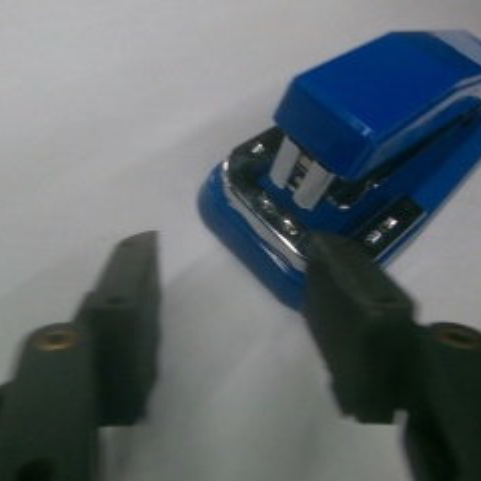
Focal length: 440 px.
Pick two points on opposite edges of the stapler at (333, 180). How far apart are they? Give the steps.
Actual span ≈ 10.1 cm
Edges: (254, 270), (466, 32)
Apparent span = sqrt((466 - 254)^2 + (270 - 32)^2) = 319 px
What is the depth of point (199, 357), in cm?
11.7
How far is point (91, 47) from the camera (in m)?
0.18
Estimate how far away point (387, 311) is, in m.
0.07
